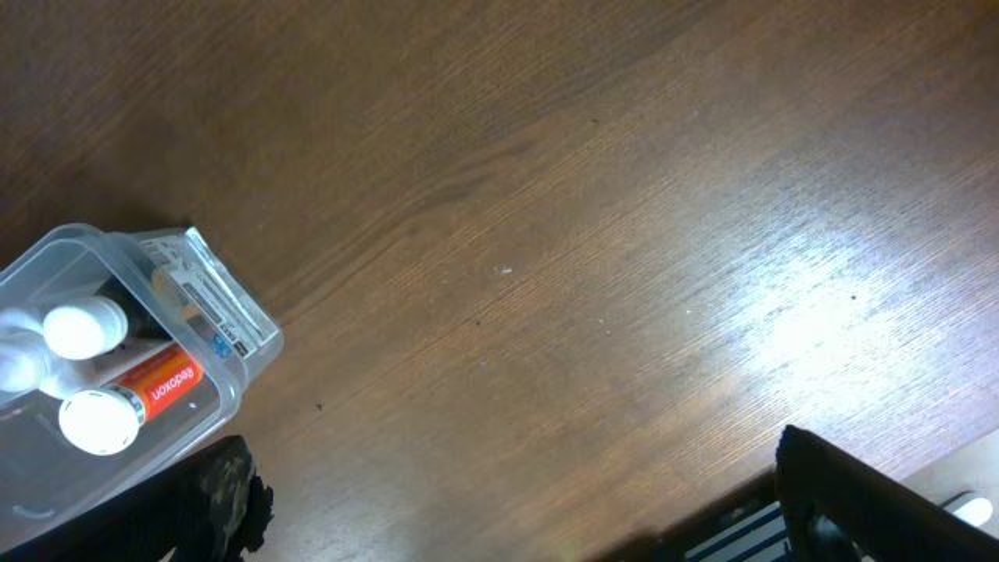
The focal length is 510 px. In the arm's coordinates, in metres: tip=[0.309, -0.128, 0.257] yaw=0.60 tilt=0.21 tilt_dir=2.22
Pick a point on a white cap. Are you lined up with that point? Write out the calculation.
White cap: pixel (85, 327)
Where the gripper would land: (501, 246)
Offset right in the image: about -0.208 m
Offset up in the image: about -0.025 m
Image right, in the arm's axes = (cos(yaw), sin(yaw)) = (cos(0.60), sin(0.60)) = (0.825, 0.565)
Image up, in the arm's axes = (-sin(yaw), cos(yaw)) = (-0.565, 0.825)
Move = offset right * image right + offset up * image up = -0.208 * (0.825, 0.565) + (-0.025) * (-0.565, 0.825) = (-0.157, -0.138) m
New position = tip + move = (0.309, -0.128) + (-0.157, -0.138) = (0.152, -0.266) m
Length of the move = sqrt((-0.157)^2 + (-0.138)^2) = 0.209 m
Lined up (within 0.02 m)? 0.209 >= 0.02, so no
